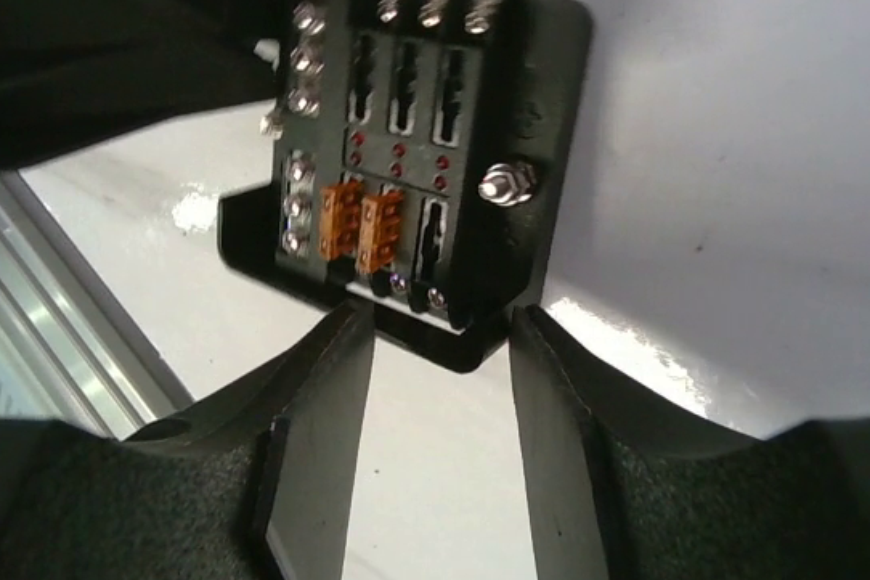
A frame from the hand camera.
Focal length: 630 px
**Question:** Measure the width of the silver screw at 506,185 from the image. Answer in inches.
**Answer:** 0.5

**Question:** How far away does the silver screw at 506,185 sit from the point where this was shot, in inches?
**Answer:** 5.6

